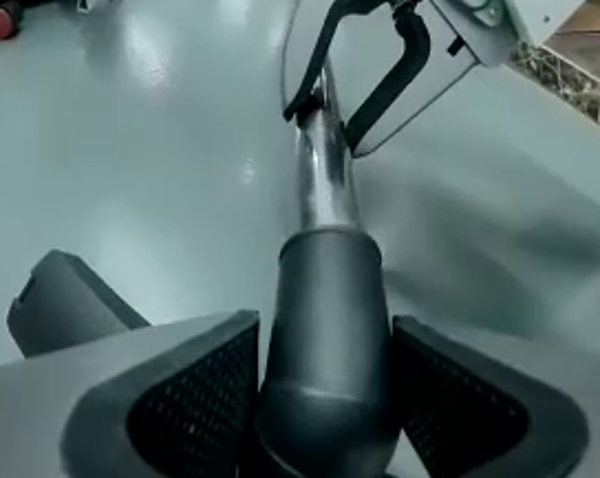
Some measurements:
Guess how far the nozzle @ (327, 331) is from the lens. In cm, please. 9.7 cm
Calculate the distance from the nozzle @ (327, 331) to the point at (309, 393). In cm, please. 1.9 cm
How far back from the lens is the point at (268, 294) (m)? 0.204 m
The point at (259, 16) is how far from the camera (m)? 0.496 m
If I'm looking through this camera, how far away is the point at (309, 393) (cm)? 8.4 cm
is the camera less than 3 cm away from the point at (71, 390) No
